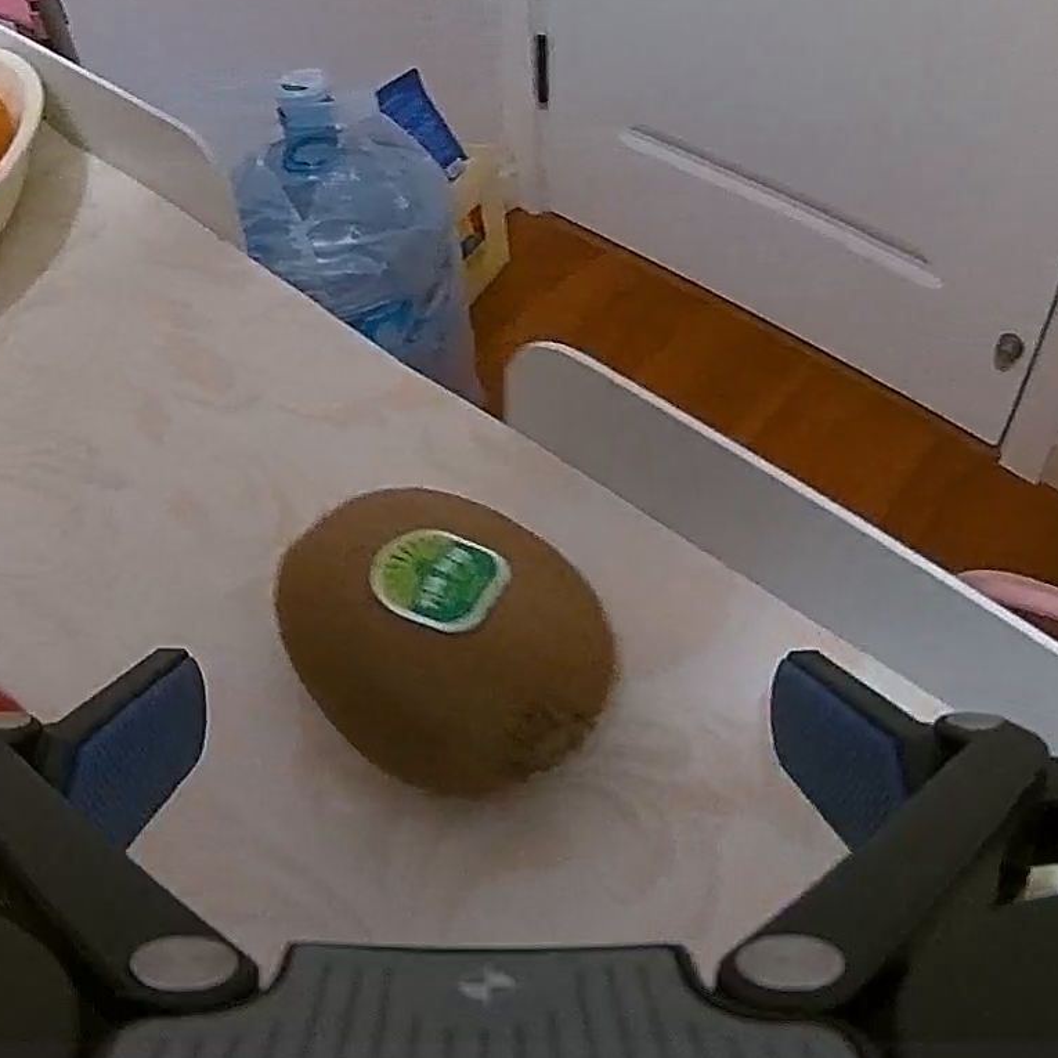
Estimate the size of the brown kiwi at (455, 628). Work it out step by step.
True span ≈ 4.8 cm
Endpoints: (338, 731), (551, 544)
Span in pixels = √((551 - 338)² + (731 - 544)²) = 283 px
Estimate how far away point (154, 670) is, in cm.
12.2
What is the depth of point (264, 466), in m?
0.228
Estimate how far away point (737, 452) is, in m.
0.179
